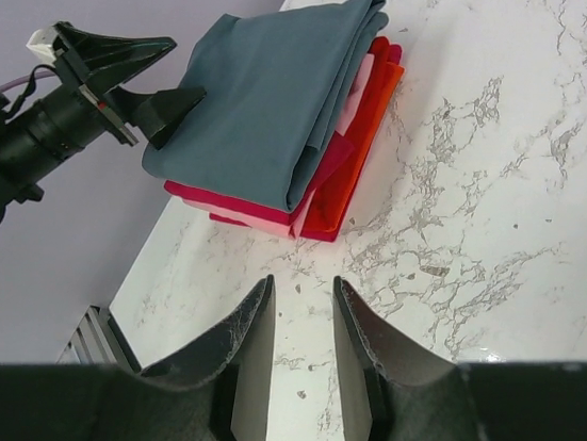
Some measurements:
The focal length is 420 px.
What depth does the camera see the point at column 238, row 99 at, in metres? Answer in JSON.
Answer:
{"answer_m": 0.43}
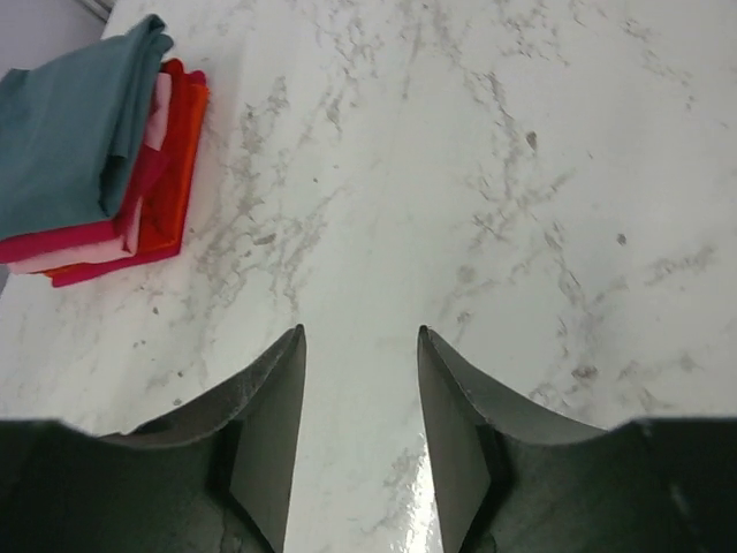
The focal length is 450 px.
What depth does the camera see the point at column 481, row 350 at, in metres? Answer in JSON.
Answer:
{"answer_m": 0.29}
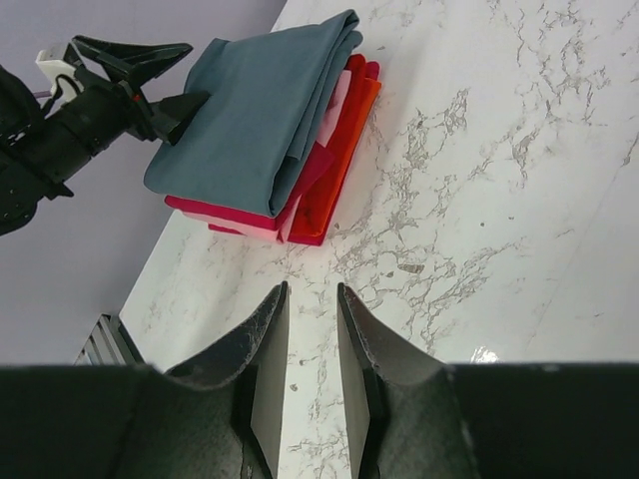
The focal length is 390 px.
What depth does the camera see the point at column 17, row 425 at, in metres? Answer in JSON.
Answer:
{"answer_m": 0.03}
